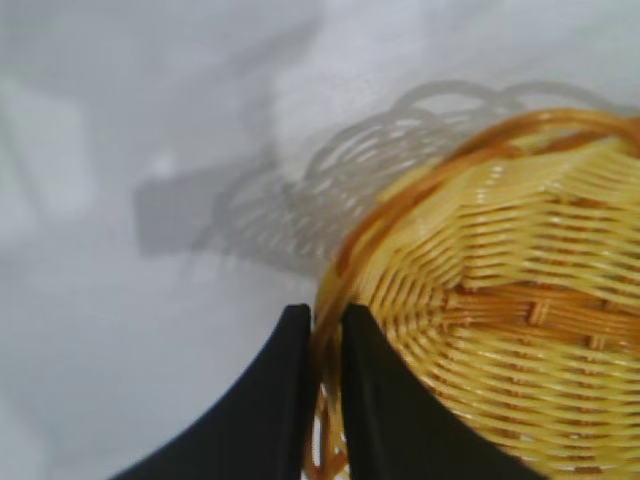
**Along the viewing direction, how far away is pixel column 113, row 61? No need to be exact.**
13 cm

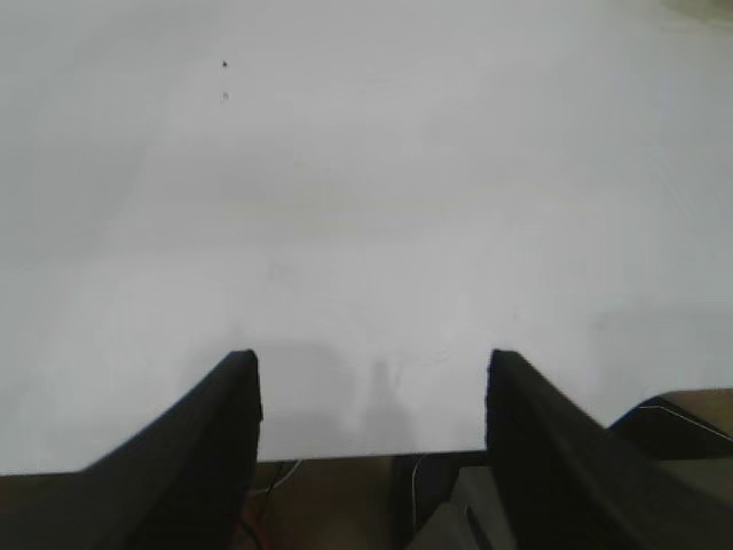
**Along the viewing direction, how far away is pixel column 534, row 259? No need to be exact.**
30 cm

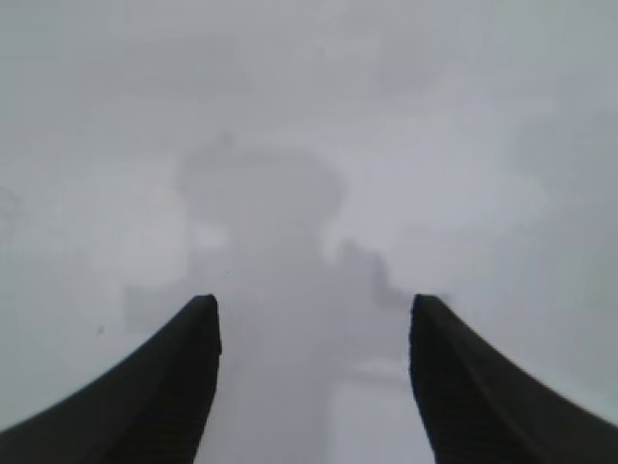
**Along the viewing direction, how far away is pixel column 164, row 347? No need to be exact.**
9 cm

